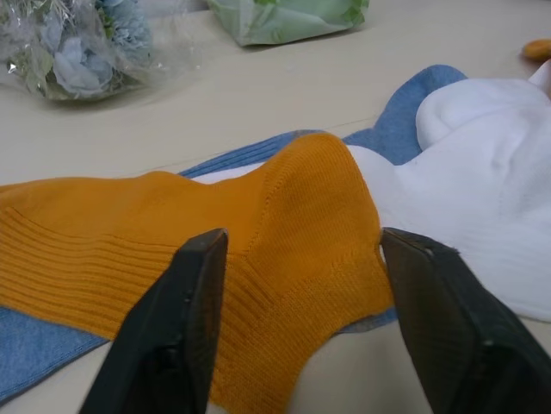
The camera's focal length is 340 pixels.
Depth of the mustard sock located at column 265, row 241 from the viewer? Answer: approximately 12.2cm
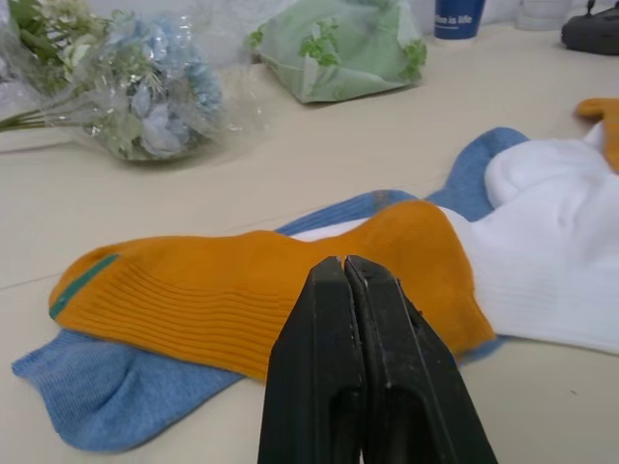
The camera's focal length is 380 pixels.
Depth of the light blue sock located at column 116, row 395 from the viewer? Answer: approximately 15.0cm
